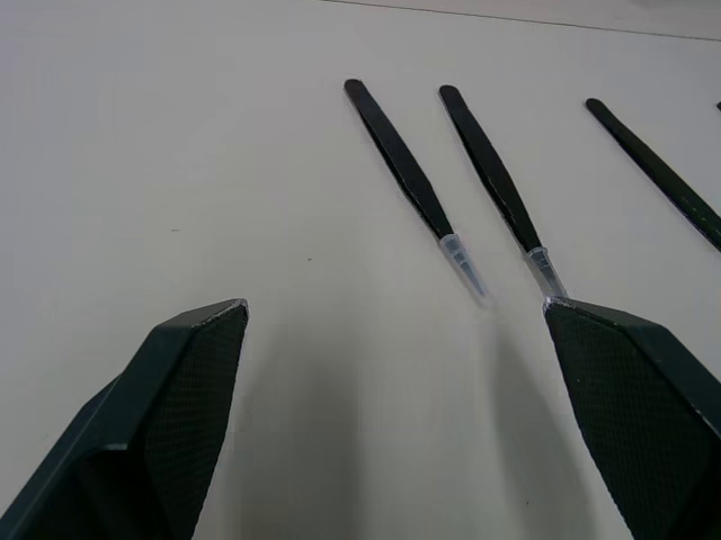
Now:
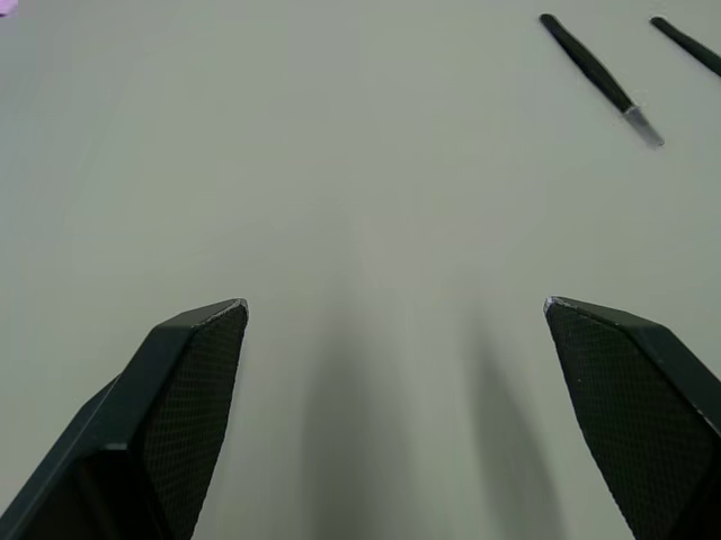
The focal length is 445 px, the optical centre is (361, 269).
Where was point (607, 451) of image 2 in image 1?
on the gripper
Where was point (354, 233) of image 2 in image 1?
hidden
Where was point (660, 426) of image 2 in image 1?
on the gripper
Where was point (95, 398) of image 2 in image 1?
on the gripper
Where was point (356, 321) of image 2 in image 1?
out of view
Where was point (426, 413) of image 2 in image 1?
out of view
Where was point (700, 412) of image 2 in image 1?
on the gripper
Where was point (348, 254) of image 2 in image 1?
out of view
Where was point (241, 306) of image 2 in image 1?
on the gripper
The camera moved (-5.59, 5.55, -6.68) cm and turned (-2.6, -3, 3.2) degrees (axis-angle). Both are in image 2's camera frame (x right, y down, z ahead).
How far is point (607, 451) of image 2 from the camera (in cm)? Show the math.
Same point in image 1: it moves with the camera, so can't triangulate
Depth by eye ~ 7.8 cm
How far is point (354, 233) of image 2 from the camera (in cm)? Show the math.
Same point in image 1: hidden, so can't triangulate
Depth by eye ~ 15.9 cm
